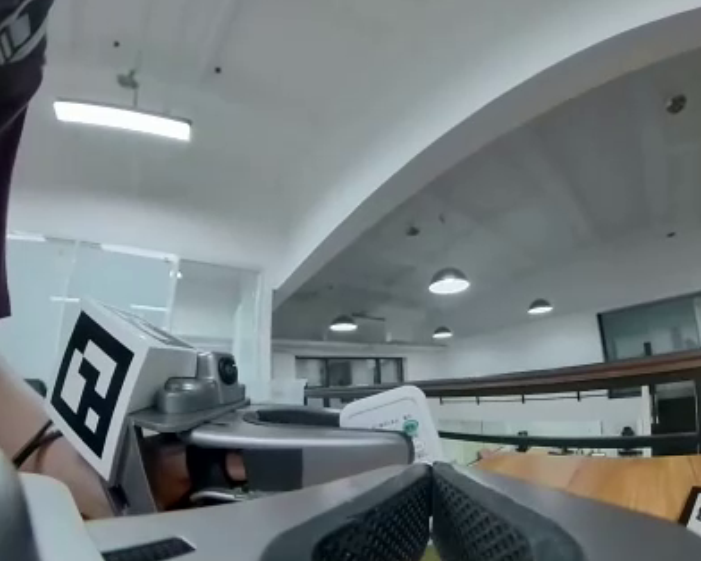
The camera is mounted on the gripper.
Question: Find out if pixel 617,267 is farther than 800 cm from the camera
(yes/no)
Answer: No.

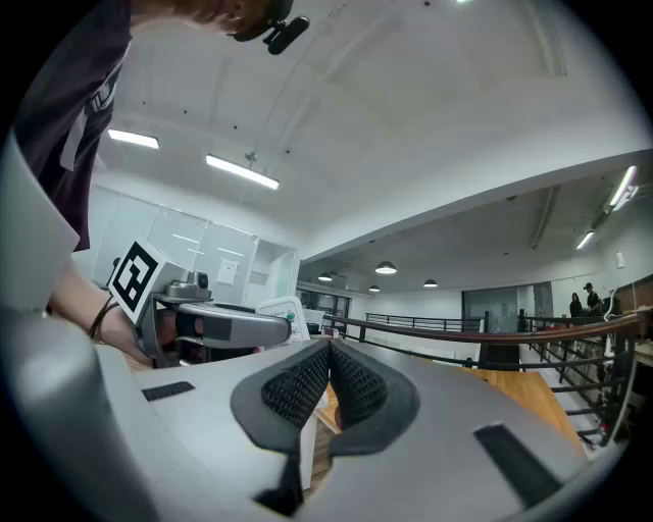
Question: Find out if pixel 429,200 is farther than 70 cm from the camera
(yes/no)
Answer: Yes.

